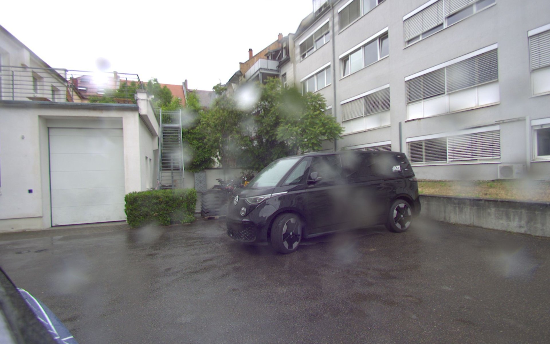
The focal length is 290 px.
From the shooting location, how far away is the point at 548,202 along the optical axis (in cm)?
550

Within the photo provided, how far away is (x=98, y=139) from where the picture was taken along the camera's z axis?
1035 centimetres

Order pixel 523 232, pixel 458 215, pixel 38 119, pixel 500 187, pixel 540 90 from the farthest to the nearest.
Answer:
pixel 540 90 > pixel 38 119 > pixel 500 187 > pixel 458 215 > pixel 523 232

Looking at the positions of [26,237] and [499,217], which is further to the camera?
[26,237]

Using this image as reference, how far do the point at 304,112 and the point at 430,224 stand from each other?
11.9 metres

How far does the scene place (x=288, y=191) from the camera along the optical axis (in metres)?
5.32

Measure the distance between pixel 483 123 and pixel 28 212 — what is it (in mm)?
16624

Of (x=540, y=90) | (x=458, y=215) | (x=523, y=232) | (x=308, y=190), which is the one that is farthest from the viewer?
(x=540, y=90)

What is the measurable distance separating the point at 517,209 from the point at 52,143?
1341 centimetres

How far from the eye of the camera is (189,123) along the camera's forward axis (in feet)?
70.3

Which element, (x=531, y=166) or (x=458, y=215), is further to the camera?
(x=531, y=166)

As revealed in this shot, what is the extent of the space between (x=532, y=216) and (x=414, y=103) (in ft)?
32.5

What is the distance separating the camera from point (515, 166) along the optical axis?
33.5 ft

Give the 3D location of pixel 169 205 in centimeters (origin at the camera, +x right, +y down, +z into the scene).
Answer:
(-302, 98, 851)

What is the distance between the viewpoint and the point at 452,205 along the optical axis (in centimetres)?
716

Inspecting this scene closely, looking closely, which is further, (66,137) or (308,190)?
(66,137)

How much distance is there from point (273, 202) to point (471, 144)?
10912mm

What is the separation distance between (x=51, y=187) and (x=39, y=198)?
786mm

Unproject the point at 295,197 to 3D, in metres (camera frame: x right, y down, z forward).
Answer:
(0.47, 0.47, 5.35)

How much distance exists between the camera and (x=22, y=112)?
903cm

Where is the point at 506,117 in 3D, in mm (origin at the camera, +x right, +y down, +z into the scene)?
(8846, -1931, 10729)

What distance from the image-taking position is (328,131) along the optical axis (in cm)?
1615

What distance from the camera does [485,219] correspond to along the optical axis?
648 centimetres
